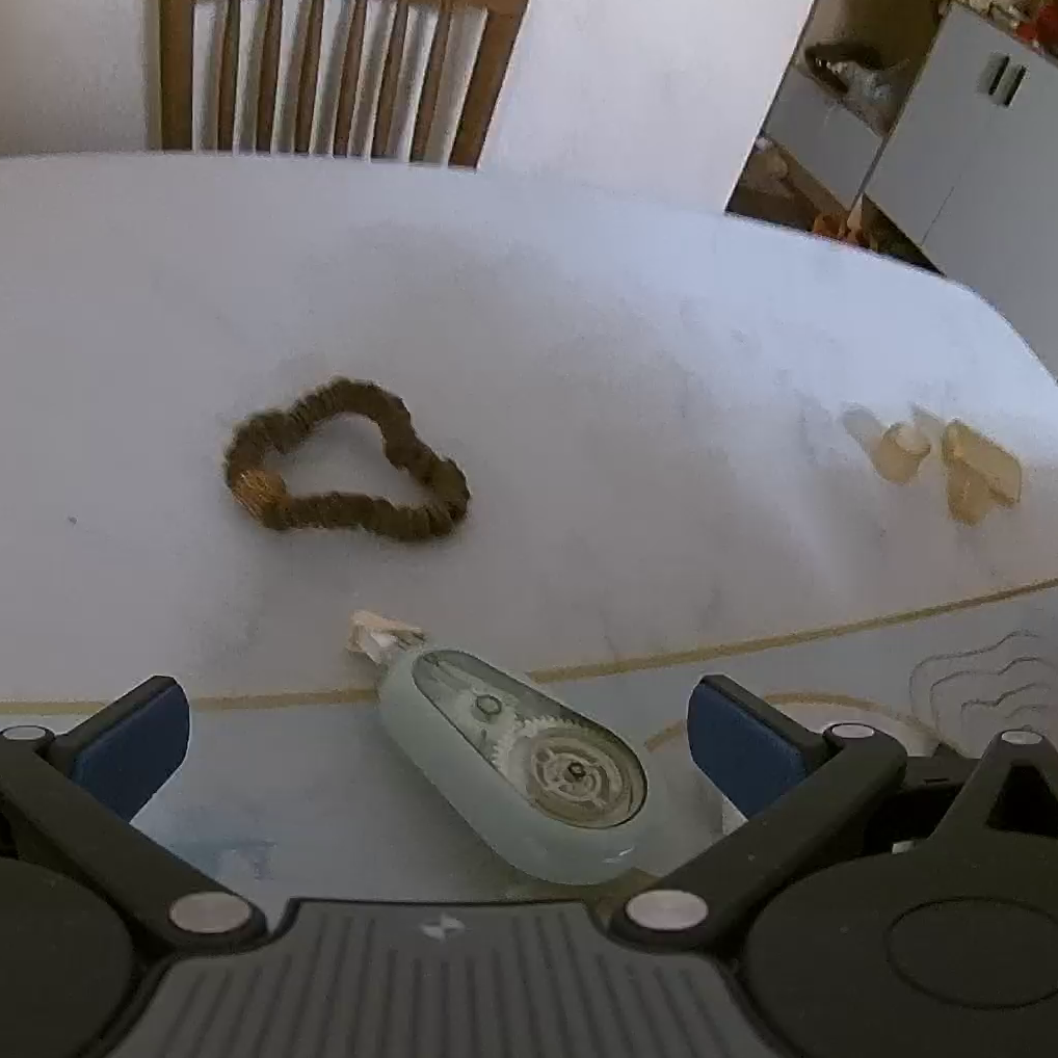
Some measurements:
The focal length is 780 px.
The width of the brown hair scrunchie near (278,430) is 7.7 cm.
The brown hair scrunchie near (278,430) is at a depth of 25.7 cm.
